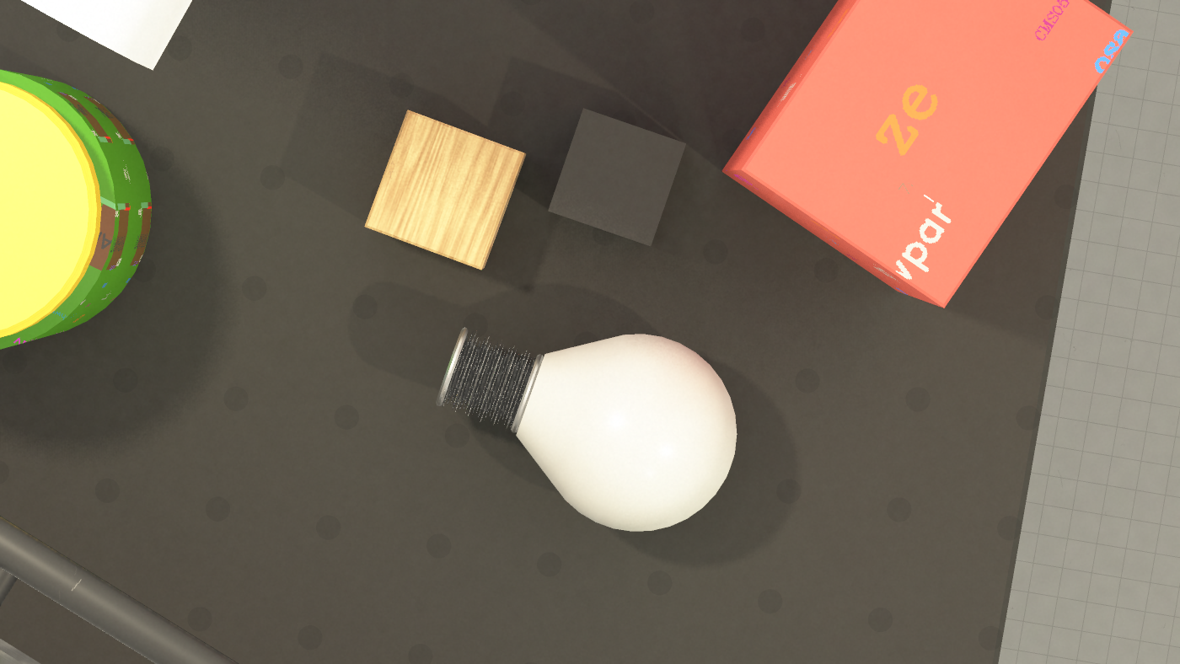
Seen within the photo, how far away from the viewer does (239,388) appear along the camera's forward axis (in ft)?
4.299

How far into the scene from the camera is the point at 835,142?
1.131 metres

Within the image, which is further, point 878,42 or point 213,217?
point 213,217

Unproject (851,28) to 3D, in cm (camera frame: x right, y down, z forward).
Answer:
(6.9, -8.1, 113.0)

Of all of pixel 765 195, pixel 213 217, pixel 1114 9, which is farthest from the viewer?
pixel 1114 9

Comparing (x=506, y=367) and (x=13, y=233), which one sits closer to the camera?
(x=13, y=233)

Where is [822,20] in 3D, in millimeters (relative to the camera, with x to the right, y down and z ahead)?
(71, -95, 1306)

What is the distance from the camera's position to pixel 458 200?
1.271m

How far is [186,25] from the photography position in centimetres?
130.6

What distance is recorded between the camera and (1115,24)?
1.130 metres

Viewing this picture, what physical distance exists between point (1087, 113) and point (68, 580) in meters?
0.394

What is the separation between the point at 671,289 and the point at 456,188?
0.265ft

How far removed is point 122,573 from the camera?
4.306 ft

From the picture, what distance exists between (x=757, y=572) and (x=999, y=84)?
0.236 meters

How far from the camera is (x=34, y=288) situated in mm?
1185

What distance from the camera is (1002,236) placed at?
4.293 feet

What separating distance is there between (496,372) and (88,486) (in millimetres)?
137
